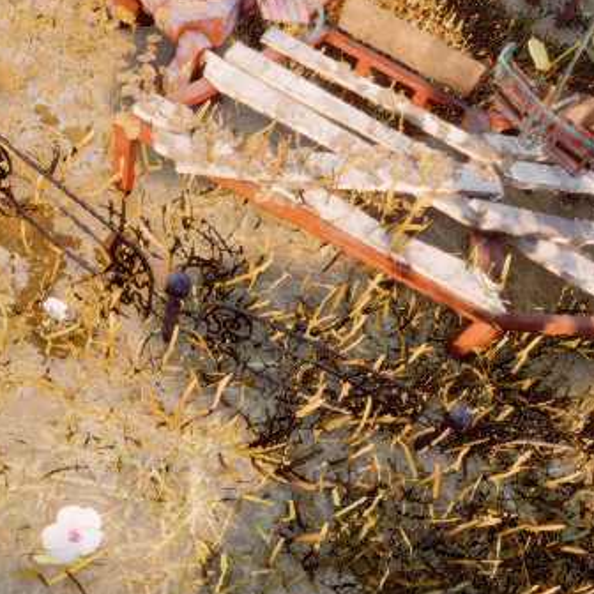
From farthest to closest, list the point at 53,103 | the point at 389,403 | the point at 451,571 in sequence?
the point at 53,103
the point at 389,403
the point at 451,571

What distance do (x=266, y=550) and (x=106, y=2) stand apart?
5.57 meters

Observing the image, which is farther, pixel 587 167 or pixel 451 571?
pixel 587 167

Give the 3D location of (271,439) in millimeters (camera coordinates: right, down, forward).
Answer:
(-160, 898, 3430)

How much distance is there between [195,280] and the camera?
14.6 feet

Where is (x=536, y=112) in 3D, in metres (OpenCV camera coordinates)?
(1.80, -1.35, 4.46)

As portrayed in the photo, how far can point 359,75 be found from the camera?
20.0 feet

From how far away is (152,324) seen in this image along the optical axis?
4.10m

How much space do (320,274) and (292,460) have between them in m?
1.72

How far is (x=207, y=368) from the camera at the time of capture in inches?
157

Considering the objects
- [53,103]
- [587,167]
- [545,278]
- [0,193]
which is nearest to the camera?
[0,193]

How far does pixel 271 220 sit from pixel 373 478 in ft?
8.02

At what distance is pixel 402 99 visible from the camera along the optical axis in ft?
18.2

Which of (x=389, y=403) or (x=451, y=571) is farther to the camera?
(x=389, y=403)

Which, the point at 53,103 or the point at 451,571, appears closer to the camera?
the point at 451,571

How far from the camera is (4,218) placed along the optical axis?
14.3ft

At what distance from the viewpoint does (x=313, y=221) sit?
431cm

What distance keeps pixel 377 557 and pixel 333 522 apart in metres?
0.34

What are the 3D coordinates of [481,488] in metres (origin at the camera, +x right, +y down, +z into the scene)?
(1.34, 1.40, 3.97)

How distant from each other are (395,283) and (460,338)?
28.1 inches

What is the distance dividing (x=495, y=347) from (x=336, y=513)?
2.08m

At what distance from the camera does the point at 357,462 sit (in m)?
3.83

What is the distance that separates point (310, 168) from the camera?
4496 mm
